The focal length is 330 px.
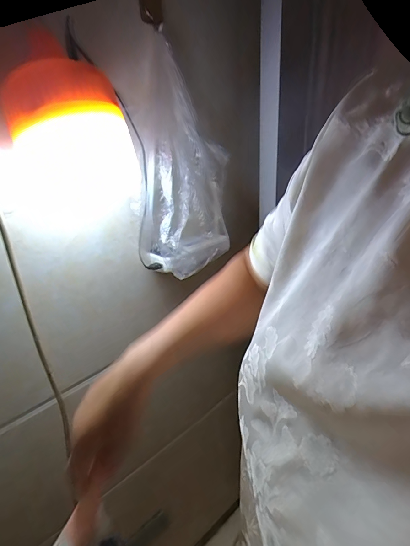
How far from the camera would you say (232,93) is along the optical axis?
1.824 ft

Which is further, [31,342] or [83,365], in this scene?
[83,365]

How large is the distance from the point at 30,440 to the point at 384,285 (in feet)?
1.92

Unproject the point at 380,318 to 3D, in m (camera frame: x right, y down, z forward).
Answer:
(0.080, 0.021, 0.150)

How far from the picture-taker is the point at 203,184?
53.1 cm

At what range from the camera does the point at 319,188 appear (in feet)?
0.71

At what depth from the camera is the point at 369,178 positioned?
7.34 inches

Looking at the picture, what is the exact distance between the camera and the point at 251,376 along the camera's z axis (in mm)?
237

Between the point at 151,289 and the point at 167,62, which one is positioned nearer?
the point at 167,62

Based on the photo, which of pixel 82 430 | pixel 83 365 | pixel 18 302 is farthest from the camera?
pixel 83 365

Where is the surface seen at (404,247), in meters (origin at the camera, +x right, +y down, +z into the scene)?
(0.089, -0.011, 0.146)

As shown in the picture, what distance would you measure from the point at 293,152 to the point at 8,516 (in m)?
0.77

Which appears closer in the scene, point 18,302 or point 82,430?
point 82,430

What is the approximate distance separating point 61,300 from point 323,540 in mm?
434

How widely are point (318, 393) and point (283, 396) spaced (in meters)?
0.05

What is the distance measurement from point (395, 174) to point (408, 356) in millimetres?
95

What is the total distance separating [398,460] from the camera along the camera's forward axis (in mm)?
130

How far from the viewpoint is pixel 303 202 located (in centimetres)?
22.6

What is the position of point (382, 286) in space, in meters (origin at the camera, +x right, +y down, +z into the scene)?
(0.081, 0.006, 0.150)

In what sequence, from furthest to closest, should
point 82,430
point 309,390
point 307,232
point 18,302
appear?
1. point 18,302
2. point 82,430
3. point 307,232
4. point 309,390

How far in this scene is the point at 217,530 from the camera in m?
1.06

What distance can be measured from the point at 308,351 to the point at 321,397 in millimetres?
29

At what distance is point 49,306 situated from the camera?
1.557ft
